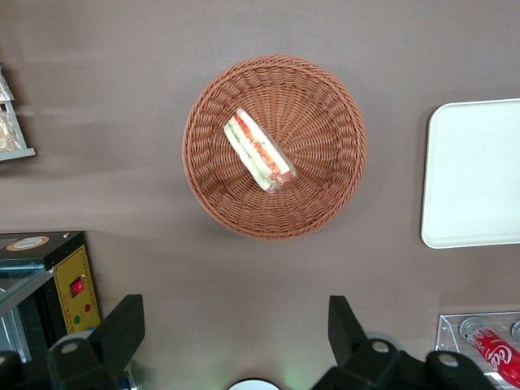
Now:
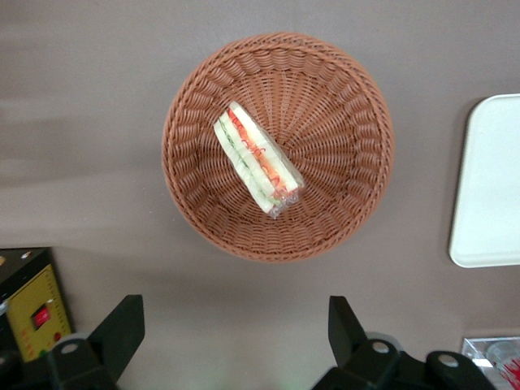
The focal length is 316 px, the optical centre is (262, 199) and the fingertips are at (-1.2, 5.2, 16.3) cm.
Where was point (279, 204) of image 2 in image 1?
[275, 184]
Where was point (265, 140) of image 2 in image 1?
[264, 136]
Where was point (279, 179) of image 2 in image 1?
[275, 164]
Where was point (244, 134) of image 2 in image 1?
[247, 132]
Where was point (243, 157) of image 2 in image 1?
[247, 149]
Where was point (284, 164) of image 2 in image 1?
[279, 154]
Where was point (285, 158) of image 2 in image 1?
[280, 150]
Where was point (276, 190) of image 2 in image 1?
[273, 173]
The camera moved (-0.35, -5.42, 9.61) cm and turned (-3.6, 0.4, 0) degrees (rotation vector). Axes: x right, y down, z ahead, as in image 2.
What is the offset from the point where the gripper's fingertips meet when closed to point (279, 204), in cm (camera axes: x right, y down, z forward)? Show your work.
In image 1: (275, 184)
Lens distortion: small
Corrected for the turn = (275, 184) rotated by (3.6, -0.4, 0) degrees = (273, 164)
Parallax in y = 164 - 204 = -40 px
Pixels from centre = 164 - 199 = -35 px
Depth = (focal length × move down - pixels from centre × move ahead) / parallax = (316 × (-5.42) - (-35) × 9.61) / (-40) = (-1712.72 - (-336.35)) / (-40) = -1376.37 / (-40) = 34.4 cm
Right of the camera = (x - centre x) × depth / focal length = (279 - 262) × 34.4 / 316 = 1.9 cm
Down from the camera = (y - centre y) × depth / focal length = (204 - 199) × 34.4 / 316 = 0.5 cm
From the fingertips = (right, down, depth) - fingertips = (1.9, 0.5, 34.4) - (-1.2, 5.2, 16.3) = (3.1, -4.7, 18.1) cm
Would closing now pinch that exact spot? no
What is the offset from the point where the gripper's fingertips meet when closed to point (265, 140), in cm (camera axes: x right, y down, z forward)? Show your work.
In image 1: (264, 136)
Lens distortion: small
Corrected for the turn = (264, 136) rotated by (3.6, -0.4, 0) degrees = (262, 115)
Parallax in y = 115 - 140 = -25 px
Pixels from centre = 115 - 199 = -84 px
Depth = (focal length × move down - pixels from centre × move ahead) / parallax = (316 × (-5.42) - (-84) × 9.61) / (-25) = (-1712.72 - (-807.24)) / (-25) = -905.48 / (-25) = 36.2 cm
Right of the camera = (x - centre x) × depth / focal length = (265 - 262) × 36.2 / 316 = 0.3 cm
Down from the camera = (y - centre y) × depth / focal length = (140 - 199) × 36.2 / 316 = -6.8 cm
From the fingertips = (right, down, depth) - fingertips = (0.3, -6.8, 36.2) - (-1.2, 5.2, 16.3) = (1.5, -12.0, 19.9) cm
Would closing now pinch that exact spot? no
